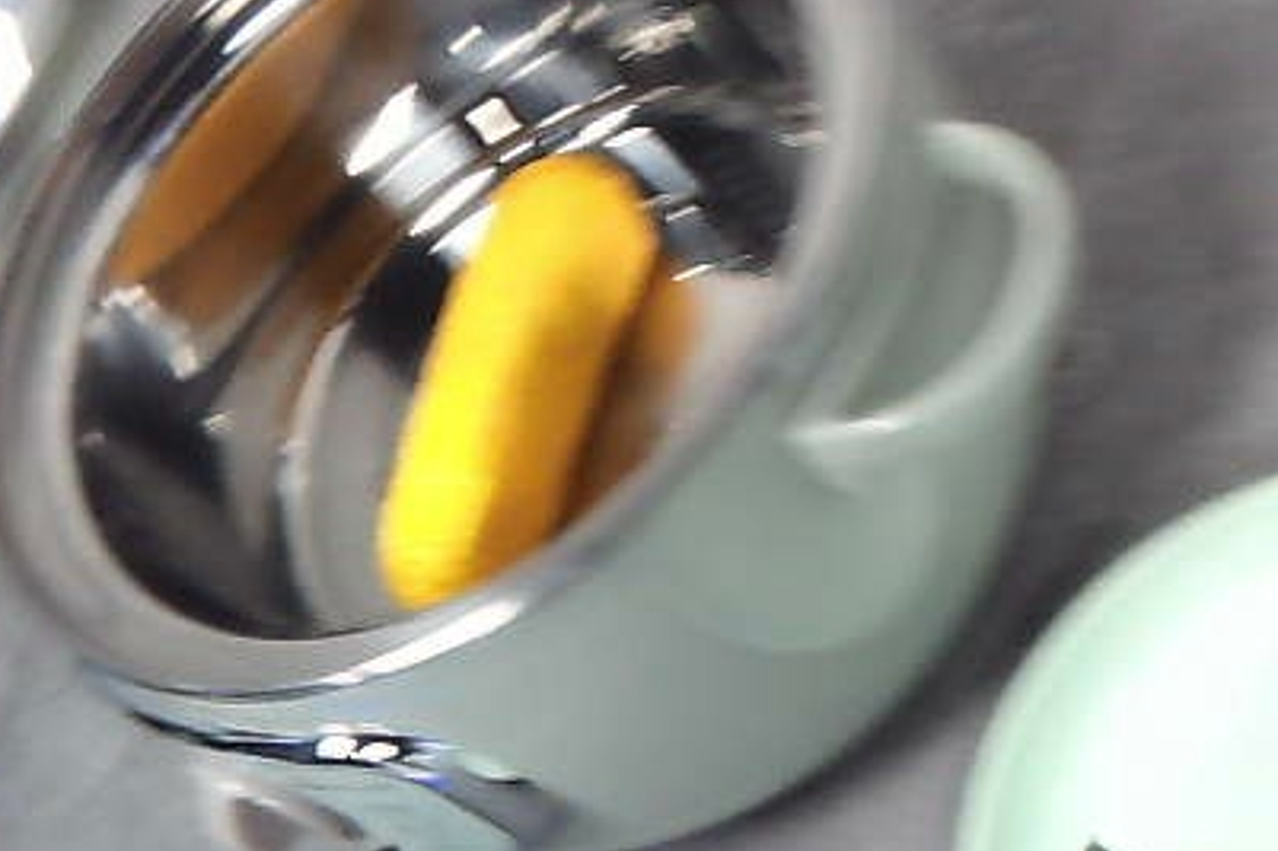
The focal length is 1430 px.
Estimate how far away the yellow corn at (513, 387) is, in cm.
35.9
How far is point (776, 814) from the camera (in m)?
0.37
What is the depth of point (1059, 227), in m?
0.25
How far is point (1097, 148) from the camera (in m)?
0.41
